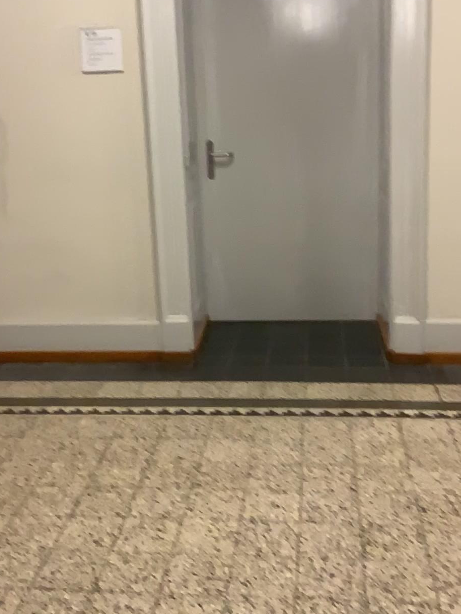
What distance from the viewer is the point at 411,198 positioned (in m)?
3.95

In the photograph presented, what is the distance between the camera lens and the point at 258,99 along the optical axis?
14.9ft

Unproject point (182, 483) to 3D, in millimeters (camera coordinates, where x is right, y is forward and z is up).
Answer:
(-178, 3092, -653)

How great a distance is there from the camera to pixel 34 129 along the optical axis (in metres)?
4.09

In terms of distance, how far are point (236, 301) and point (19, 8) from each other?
2090mm

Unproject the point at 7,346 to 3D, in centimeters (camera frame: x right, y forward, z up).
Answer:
(-122, 445, -21)

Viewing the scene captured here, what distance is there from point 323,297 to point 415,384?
3.56 ft

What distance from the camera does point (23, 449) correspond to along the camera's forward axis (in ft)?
11.2

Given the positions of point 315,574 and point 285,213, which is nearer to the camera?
point 315,574

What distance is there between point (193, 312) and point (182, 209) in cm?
58

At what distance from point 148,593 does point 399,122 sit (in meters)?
2.46

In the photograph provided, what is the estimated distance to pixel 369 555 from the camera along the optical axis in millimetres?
2624

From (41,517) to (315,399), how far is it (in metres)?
1.42

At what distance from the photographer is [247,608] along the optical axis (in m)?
2.40

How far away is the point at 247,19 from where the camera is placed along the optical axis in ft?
14.5

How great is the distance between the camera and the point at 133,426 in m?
3.59

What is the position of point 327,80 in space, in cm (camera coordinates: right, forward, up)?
(55, 449, 128)

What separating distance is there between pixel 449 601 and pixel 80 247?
2596 millimetres

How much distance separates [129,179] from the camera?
4124 millimetres
